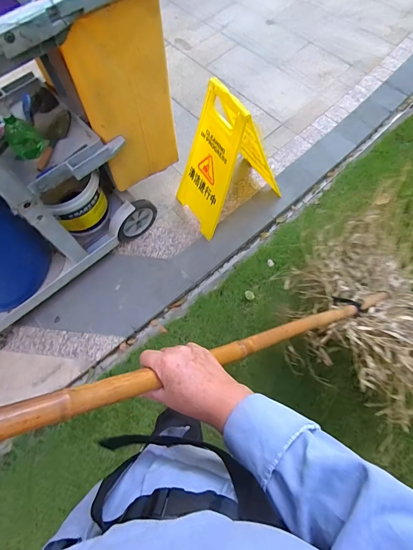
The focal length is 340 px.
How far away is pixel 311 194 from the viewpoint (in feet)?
5.301

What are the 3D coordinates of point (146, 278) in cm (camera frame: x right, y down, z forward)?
(-25.3, 1.3, 145.3)

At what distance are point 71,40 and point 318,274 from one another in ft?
3.014

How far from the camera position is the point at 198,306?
4.573 ft

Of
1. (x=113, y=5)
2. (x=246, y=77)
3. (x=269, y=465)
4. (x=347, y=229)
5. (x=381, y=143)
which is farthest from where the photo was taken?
(x=246, y=77)

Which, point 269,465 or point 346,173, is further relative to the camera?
point 346,173

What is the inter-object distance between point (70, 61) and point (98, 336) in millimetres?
950

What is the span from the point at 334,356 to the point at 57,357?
3.355 ft

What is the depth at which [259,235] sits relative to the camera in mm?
1539

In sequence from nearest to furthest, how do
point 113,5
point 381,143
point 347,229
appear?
point 113,5
point 347,229
point 381,143

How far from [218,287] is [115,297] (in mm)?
425

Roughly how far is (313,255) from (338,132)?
1052mm

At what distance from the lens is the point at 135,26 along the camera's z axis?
885 mm

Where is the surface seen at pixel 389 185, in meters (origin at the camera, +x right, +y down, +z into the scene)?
(0.744, -0.364, 1.360)

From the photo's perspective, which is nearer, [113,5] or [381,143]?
[113,5]

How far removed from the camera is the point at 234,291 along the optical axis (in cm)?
137.7

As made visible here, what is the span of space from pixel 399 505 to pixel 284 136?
1794 mm

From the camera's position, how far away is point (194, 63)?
2.098 meters

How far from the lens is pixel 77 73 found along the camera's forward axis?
89.2 cm

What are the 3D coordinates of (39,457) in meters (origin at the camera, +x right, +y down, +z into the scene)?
(-0.578, 0.627, 1.227)

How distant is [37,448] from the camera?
1239 mm

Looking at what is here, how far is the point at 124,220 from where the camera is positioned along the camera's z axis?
1368 millimetres

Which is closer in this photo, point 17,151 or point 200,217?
point 17,151
